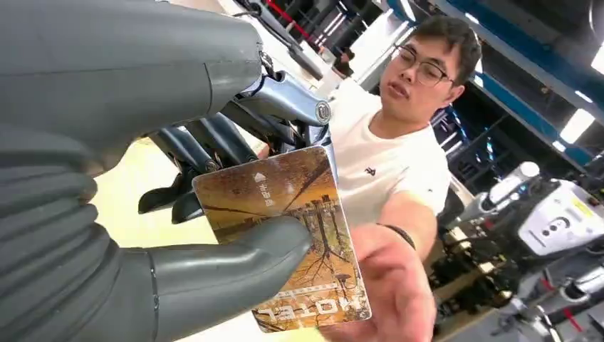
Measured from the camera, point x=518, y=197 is 166.4 centimetres away.
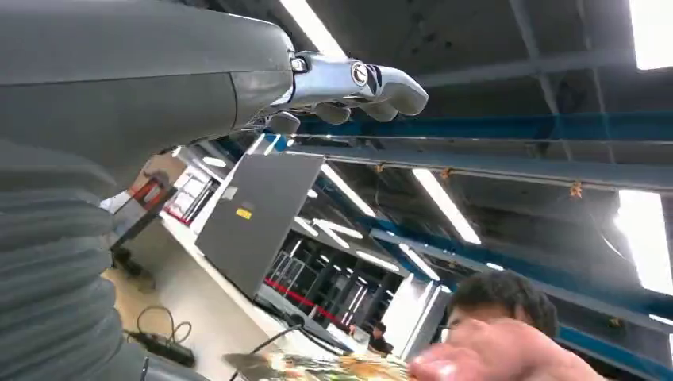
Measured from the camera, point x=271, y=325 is 47.4 centimetres away.
